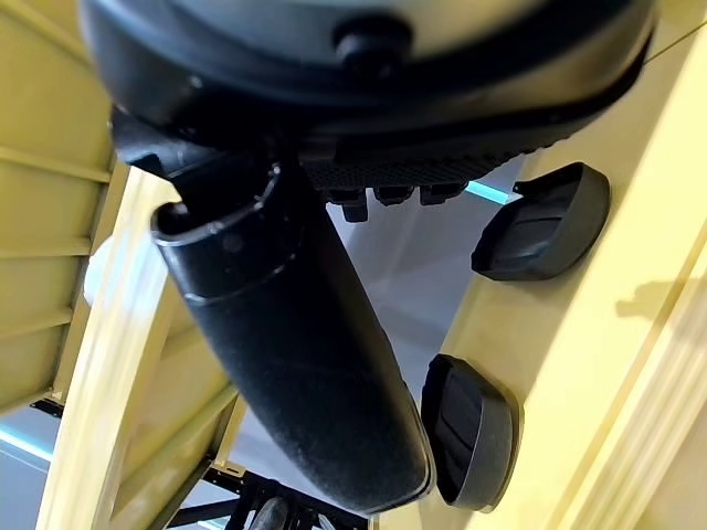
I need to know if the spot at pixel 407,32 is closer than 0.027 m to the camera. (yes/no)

no

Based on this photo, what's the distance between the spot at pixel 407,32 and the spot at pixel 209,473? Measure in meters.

0.914 m

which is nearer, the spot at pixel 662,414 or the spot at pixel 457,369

the spot at pixel 662,414

